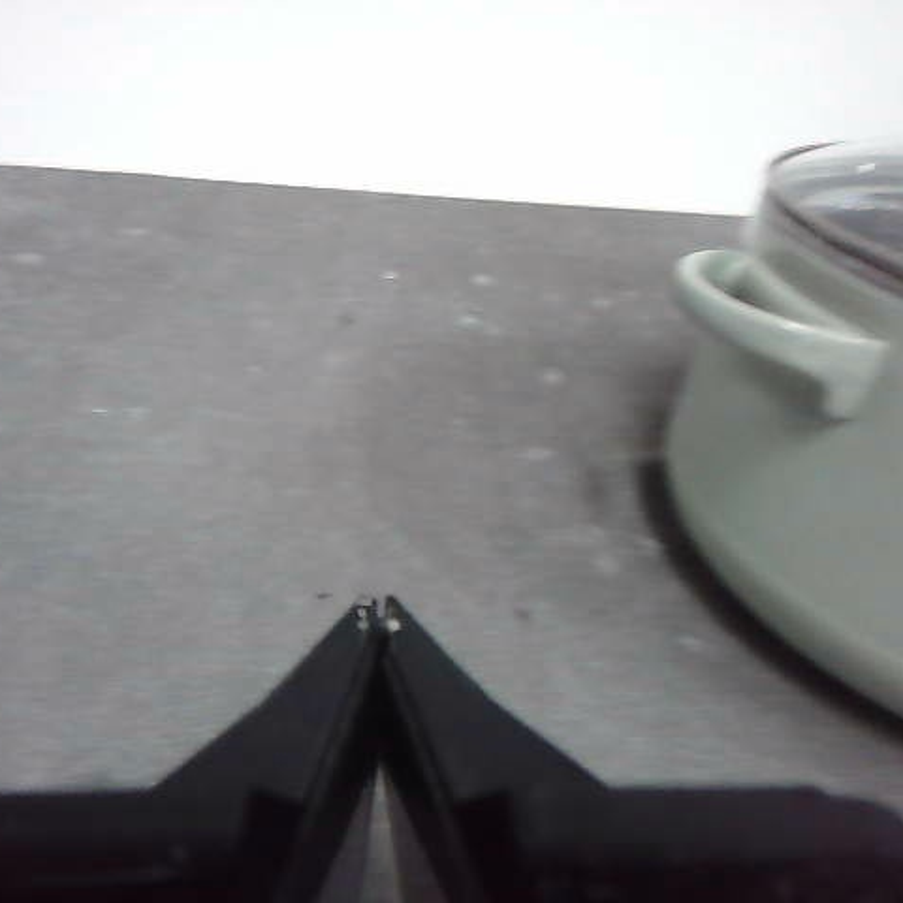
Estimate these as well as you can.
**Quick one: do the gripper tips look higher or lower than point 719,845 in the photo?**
Higher

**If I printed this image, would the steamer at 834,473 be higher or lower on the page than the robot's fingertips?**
Higher

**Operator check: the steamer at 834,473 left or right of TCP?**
Right

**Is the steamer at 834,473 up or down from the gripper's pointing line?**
Down

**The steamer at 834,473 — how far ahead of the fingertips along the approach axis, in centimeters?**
11.8 centimeters

